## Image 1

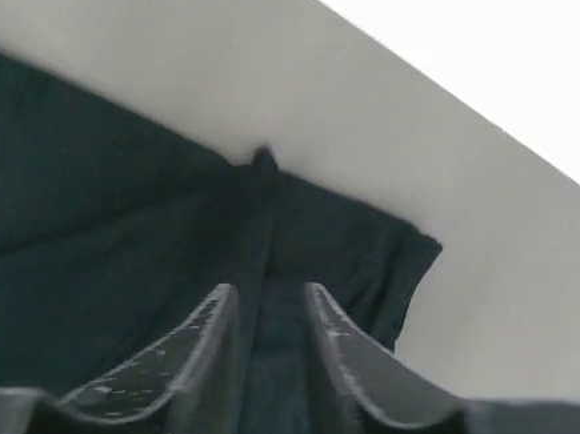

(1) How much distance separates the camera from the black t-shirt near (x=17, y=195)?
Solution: 225 millimetres
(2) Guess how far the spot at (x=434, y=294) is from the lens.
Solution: 280 millimetres
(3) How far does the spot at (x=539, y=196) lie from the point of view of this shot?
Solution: 302 millimetres
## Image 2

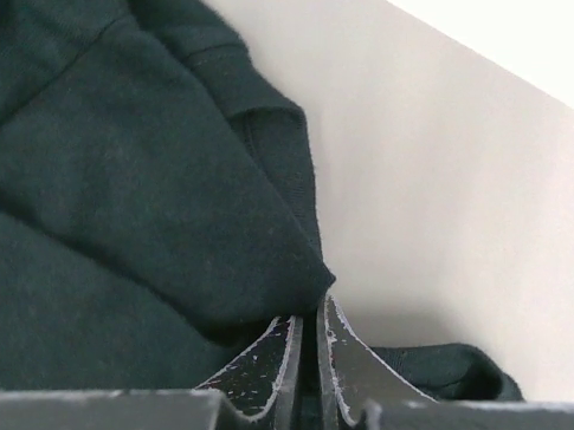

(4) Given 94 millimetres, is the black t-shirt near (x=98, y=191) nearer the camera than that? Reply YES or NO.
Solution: NO
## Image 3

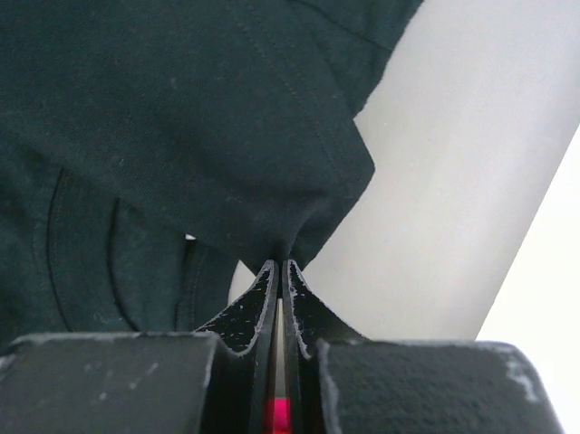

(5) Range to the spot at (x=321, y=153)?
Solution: 176 millimetres
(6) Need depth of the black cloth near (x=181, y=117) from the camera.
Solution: 153 millimetres
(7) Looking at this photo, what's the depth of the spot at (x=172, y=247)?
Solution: 170 millimetres
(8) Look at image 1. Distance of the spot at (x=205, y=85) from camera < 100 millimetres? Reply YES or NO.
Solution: NO
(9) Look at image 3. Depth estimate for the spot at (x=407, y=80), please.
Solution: 197 millimetres
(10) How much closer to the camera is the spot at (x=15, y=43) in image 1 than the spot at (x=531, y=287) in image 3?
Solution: 90 millimetres
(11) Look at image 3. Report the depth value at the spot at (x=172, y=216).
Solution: 157 millimetres
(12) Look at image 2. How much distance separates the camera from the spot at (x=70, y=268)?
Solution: 133 millimetres
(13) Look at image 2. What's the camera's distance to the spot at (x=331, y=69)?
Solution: 159 millimetres
